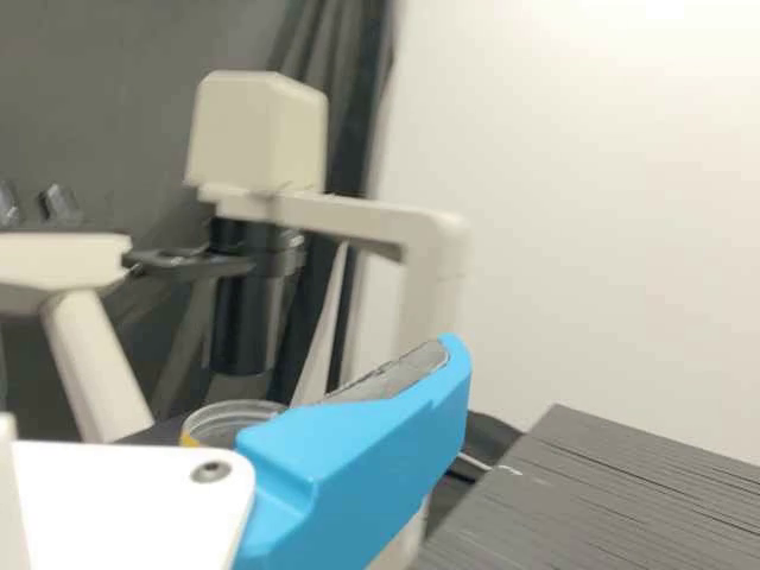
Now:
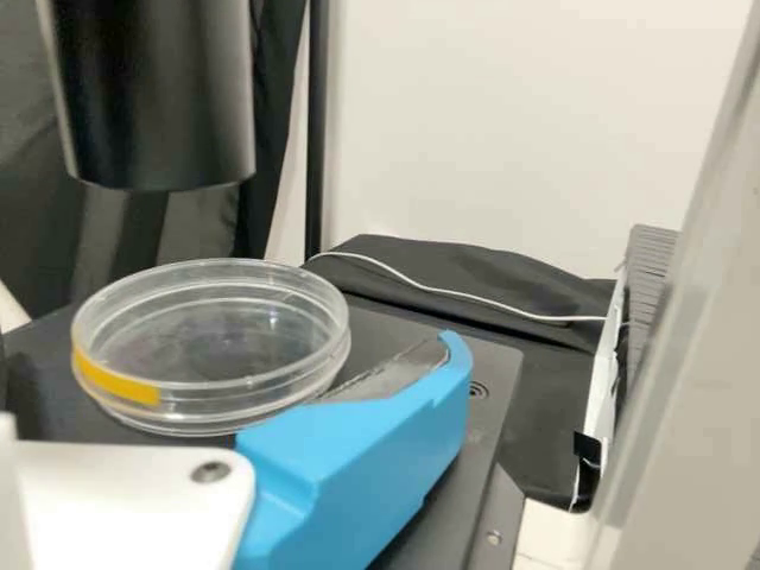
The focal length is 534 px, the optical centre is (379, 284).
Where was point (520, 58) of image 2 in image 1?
[495, 270]
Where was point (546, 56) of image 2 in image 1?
[514, 270]
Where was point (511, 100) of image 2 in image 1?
[489, 299]
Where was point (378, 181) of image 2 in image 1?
[388, 349]
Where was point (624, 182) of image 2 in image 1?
[576, 369]
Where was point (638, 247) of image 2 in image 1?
[542, 421]
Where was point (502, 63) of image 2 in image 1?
[483, 272]
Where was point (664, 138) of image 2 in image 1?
[604, 338]
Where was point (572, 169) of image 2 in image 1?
[537, 355]
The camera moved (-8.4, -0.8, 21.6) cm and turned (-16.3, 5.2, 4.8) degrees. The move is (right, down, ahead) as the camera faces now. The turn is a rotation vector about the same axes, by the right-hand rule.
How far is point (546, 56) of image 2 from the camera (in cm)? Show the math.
Same point in image 1: (514, 270)
Lens distortion: small
With the camera's turn undone = (514, 270) rotated by (16.3, -5.2, -4.8) degrees = (461, 105)
Shift in x = 461 - 546 = -85 px
Pixels from centre = 461 - 379 = 82 px
Depth = (focal length * move right - pixels from centre * move ahead) / shift = (534 * (-8.4) - 82 * 21.6) / (-85) = (-4485.6 - 1771.2) / (-85) = -6256.8 / (-85) = 73.6 cm
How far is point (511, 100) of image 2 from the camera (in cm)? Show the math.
Same point in image 1: (489, 299)
Lens distortion: small
With the camera's turn undone = (489, 299) rotated by (16.3, -5.2, -4.8) degrees = (436, 137)
Shift in x = 436 - 511 = -75 px
Pixels from centre = 436 - 379 = 57 px
Depth = (focal length * move right - pixels from centre * move ahead) / shift = (534 * (-8.4) - 57 * 21.6) / (-75) = (-4485.6 - 1231.2) / (-75) = -5716.8 / (-75) = 76.2 cm
